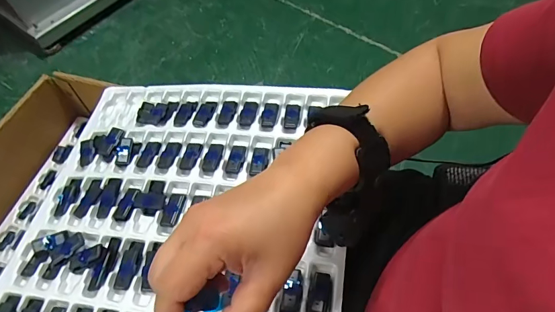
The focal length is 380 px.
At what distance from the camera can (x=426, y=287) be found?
253mm

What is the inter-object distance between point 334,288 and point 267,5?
1.133 metres

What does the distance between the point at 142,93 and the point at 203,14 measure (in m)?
0.877

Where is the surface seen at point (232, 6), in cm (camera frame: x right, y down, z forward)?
(-15.5, -51.8, 131.4)

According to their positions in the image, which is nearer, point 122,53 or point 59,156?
point 59,156

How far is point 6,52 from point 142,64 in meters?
0.481

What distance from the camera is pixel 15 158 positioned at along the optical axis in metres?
0.793

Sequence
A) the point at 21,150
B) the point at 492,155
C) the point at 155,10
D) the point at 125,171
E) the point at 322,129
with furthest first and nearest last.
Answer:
1. the point at 155,10
2. the point at 21,150
3. the point at 492,155
4. the point at 125,171
5. the point at 322,129

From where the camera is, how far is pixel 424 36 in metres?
1.397

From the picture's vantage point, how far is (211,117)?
0.480 metres

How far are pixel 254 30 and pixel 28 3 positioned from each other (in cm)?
71.0

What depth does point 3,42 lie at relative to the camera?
1249 mm

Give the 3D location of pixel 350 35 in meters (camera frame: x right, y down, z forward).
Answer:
(0.227, -0.376, 1.180)

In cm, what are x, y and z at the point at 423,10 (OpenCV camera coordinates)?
(51.6, -51.3, 133.7)

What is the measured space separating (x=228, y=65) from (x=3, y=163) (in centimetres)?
64.3

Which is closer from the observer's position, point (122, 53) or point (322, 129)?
point (322, 129)

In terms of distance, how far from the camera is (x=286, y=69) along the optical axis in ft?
3.737

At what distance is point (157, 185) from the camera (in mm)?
431

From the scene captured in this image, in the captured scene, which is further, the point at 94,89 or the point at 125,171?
the point at 94,89

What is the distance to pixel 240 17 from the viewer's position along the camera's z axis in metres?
1.291

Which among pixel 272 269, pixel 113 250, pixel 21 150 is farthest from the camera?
pixel 21 150

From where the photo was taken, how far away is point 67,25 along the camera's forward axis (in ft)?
4.202

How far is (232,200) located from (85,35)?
1295mm
